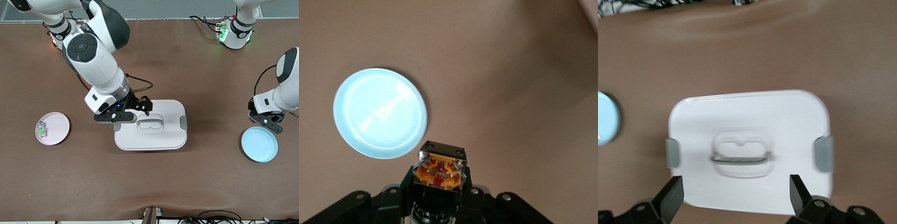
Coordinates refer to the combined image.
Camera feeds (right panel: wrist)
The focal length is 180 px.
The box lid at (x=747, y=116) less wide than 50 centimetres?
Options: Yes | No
Yes

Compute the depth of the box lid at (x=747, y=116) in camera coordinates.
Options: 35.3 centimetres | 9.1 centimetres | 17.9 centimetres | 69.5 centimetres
35.3 centimetres

